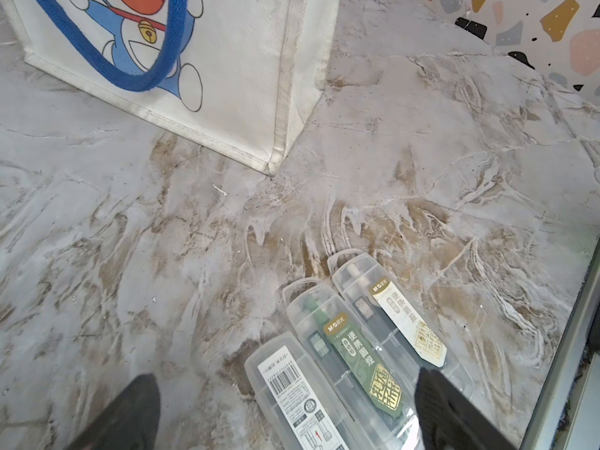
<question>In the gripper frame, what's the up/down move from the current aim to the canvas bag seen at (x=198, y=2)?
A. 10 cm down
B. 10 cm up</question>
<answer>B</answer>
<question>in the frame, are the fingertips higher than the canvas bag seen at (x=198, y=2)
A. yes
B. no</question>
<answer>B</answer>
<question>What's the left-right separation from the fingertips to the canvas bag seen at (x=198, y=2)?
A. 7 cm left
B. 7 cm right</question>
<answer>A</answer>
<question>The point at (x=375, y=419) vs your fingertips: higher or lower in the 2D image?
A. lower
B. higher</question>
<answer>A</answer>
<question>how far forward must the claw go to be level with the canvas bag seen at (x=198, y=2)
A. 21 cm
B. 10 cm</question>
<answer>A</answer>
